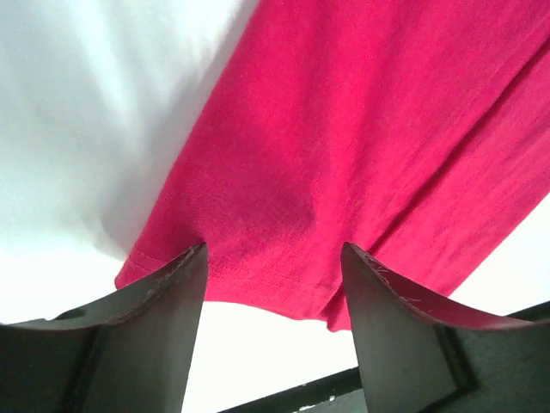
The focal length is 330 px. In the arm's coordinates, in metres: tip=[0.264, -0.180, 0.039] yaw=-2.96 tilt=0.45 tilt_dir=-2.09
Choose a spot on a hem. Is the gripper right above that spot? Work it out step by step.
Hem: pixel (249, 294)
Where the gripper would land: (260, 220)
Gap right in the picture ≈ -0.007 m
Gap up in the picture ≈ -0.054 m
Picture right, in the arm's axes = (cos(yaw), sin(yaw)) = (cos(-2.96), sin(-2.96)) = (-0.984, -0.181)
Picture up, in the arm's axes = (-sin(yaw), cos(yaw)) = (0.181, -0.984)
Move = gap right * picture right + gap up * picture up = -0.007 * (-0.984, -0.181) + (-0.054) * (0.181, -0.984) = (-0.003, 0.054) m
Goal = tip + move = (0.264, -0.180) + (-0.003, 0.054) = (0.261, -0.126) m
Length of the move = sqrt((-0.003)^2 + 0.054^2) = 0.054 m
Lined up (within 0.02 m)? 0.054 >= 0.02, so no
